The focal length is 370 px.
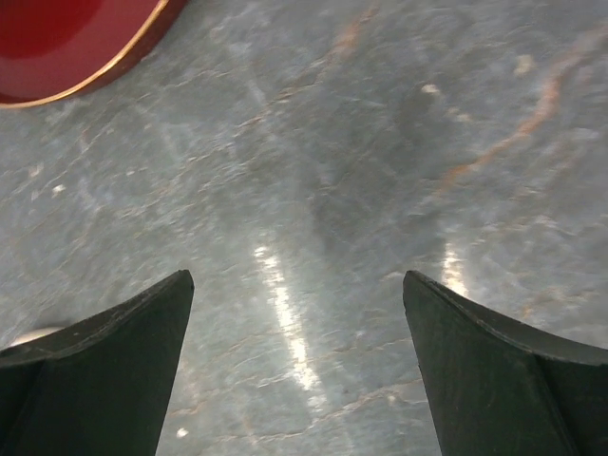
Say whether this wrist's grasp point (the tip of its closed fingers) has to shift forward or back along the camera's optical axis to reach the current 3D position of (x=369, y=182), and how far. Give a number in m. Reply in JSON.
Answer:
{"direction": "forward", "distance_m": 0.071}

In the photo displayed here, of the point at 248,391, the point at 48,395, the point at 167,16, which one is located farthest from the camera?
the point at 248,391

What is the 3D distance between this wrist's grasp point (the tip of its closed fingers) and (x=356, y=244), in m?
0.086

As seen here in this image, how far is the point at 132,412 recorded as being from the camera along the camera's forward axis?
97 mm

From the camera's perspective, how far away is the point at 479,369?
0.087 meters

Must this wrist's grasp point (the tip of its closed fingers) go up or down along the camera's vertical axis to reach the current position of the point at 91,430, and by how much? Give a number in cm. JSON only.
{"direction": "down", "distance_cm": 2.2}

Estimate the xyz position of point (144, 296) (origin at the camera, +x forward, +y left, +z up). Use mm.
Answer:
(114, 49, -21)

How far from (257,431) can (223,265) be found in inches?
4.70

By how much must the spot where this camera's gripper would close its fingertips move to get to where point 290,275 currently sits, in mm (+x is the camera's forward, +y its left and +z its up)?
(90, 6, -9)

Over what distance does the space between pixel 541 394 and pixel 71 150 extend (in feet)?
0.999

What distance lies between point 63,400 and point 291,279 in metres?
0.174

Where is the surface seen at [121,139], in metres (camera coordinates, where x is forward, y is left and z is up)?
(0.257, 0.126, 0.062)

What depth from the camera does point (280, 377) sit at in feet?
0.816

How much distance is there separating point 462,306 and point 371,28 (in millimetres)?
173

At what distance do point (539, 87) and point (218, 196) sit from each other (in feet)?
0.637

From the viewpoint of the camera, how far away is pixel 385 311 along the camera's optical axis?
227mm

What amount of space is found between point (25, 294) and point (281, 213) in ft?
0.741

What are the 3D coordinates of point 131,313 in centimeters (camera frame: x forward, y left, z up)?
(10.0, 4.6, -2.3)

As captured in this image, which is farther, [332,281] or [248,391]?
[248,391]

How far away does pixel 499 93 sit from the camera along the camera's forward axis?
199 mm

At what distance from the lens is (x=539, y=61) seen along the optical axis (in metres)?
0.193

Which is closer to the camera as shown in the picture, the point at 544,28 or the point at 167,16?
the point at 544,28

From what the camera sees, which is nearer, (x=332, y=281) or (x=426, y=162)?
(x=426, y=162)

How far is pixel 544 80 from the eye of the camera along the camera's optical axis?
19.3 cm

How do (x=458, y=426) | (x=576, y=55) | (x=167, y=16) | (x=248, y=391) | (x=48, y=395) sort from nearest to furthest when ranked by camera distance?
1. (x=48, y=395)
2. (x=458, y=426)
3. (x=576, y=55)
4. (x=167, y=16)
5. (x=248, y=391)

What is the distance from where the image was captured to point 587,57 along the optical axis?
0.615 ft

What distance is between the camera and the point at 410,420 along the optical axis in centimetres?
23.1
